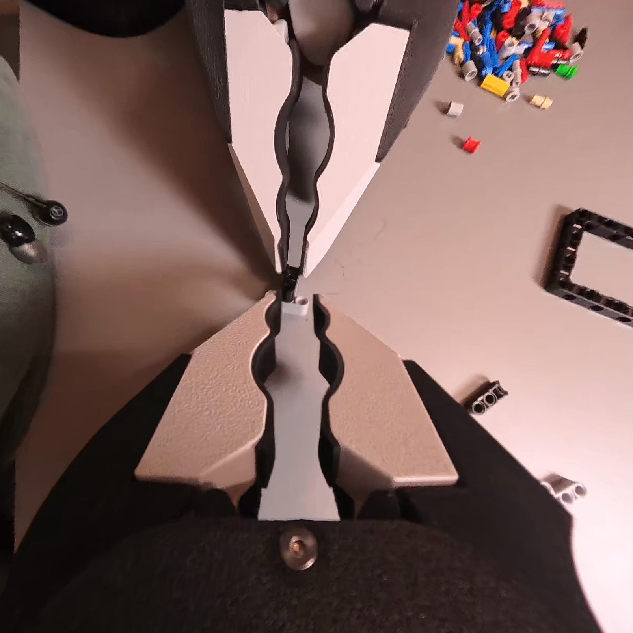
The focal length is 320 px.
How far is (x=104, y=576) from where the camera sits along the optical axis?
0.04 meters

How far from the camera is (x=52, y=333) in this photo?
0.17 meters

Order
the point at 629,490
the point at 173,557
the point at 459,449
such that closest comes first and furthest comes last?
the point at 173,557 < the point at 459,449 < the point at 629,490

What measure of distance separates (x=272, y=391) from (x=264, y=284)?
61 millimetres

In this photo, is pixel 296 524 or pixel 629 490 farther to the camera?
pixel 629 490

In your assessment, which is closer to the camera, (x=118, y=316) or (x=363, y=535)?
(x=363, y=535)

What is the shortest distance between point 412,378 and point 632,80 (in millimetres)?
301

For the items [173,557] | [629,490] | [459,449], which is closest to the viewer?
[173,557]

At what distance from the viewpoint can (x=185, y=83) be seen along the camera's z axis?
0.21 meters

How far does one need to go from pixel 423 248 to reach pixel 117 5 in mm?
252

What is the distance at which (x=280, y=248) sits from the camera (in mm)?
156

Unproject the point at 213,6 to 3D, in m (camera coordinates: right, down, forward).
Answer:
(-0.036, -0.106, 0.111)

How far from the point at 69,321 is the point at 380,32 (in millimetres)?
198

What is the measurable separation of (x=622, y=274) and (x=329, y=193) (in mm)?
191

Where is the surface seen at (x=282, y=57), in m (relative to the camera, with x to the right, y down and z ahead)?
(-0.013, -0.093, 0.117)

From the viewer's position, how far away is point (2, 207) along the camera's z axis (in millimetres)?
151

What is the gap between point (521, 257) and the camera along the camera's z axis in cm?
20.0

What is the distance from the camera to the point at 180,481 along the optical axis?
2.38 inches

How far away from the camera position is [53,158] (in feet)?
0.63

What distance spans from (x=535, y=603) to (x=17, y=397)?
21.3 cm

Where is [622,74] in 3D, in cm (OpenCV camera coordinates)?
(21.1, -16.7, 23.8)

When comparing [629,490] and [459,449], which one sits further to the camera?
[629,490]

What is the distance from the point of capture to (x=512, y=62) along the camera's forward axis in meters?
0.23
